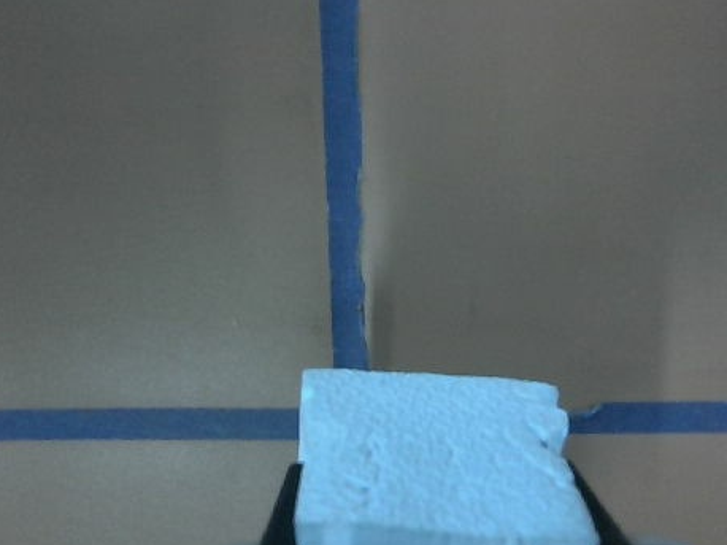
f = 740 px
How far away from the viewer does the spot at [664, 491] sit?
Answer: Close to 21.7 centimetres.
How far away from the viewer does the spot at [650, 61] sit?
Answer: Close to 18.5 centimetres.
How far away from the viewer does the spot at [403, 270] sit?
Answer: Close to 20.4 centimetres.
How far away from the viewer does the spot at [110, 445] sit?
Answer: Close to 22.4 centimetres.
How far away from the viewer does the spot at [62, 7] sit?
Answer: Close to 19.0 centimetres.
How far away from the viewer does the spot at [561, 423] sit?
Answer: Close to 15.5 centimetres.
